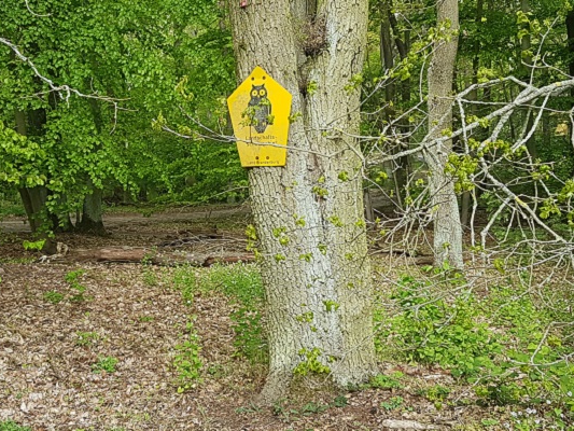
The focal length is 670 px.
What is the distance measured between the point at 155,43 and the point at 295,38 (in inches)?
289

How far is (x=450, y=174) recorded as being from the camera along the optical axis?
2571mm

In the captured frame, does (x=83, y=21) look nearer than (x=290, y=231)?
No

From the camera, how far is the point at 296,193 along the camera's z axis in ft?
13.7

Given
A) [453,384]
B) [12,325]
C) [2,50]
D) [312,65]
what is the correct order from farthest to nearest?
[2,50] → [12,325] → [453,384] → [312,65]

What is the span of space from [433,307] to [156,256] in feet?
18.0

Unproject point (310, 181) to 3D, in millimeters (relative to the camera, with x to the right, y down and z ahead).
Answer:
(136, -209, 4181)

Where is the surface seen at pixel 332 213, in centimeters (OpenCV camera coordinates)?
(27, -1, 423)

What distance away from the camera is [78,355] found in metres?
5.78

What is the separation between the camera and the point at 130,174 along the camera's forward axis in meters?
11.3

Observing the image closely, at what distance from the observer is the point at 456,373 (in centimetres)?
504

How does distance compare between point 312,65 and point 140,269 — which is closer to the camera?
point 312,65

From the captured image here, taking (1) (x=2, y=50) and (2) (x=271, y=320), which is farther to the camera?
(1) (x=2, y=50)

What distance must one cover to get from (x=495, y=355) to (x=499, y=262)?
3167 millimetres

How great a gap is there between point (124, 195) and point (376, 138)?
68.7ft

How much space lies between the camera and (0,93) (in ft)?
29.5

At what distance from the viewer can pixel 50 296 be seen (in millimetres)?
7294

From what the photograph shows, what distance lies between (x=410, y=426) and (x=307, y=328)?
85cm

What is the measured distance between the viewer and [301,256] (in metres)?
4.00

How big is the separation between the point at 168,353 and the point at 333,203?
2480 millimetres

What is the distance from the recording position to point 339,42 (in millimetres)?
4125

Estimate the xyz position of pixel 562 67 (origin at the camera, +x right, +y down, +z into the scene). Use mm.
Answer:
(5199, -2831, 13589)

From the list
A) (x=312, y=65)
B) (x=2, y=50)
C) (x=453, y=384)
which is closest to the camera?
(x=312, y=65)
